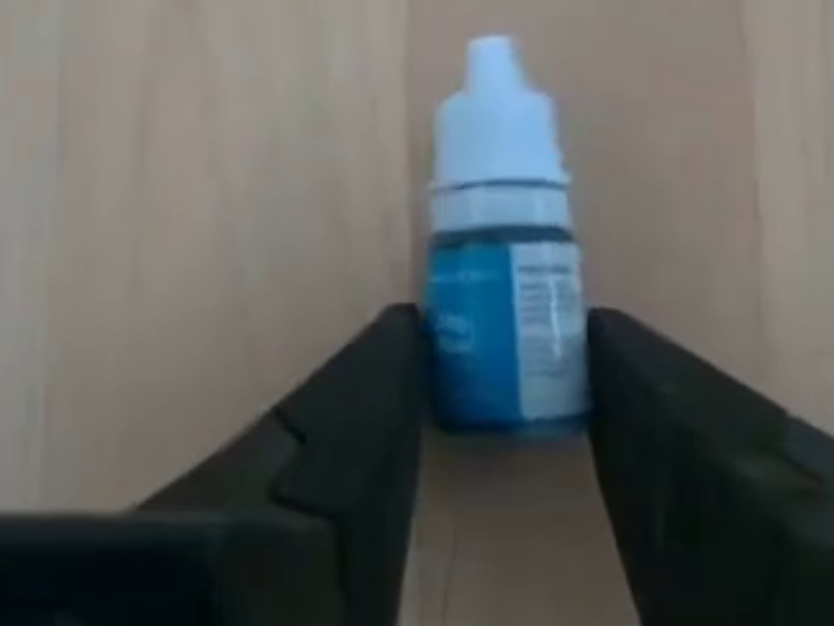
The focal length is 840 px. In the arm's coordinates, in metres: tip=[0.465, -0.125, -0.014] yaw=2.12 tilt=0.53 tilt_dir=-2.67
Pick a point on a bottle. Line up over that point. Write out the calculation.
Bottle: pixel (506, 280)
Spot straight below the gripper: (503, 373)
Offset right in the picture ≈ -0.002 m
Offset up in the picture ≈ 0.010 m
Picture right, in the arm's axes = (cos(yaw), sin(yaw)) = (cos(2.12), sin(2.12)) = (-0.522, 0.853)
Picture up, in the arm's axes = (-sin(yaw), cos(yaw)) = (-0.853, -0.522)
Move = offset right × picture right + offset up × picture up = -0.002 × (-0.522, 0.853) + 0.010 × (-0.853, -0.522) = (-0.007, -0.007) m
Target = tip + move = (0.465, -0.125) + (-0.007, -0.007) = (0.458, -0.132) m
Length of the move = √((-0.007)² + (-0.007)²) = 0.010 m
Lined up before moving (within 0.02 m)? 0.010 < 0.02, so yes
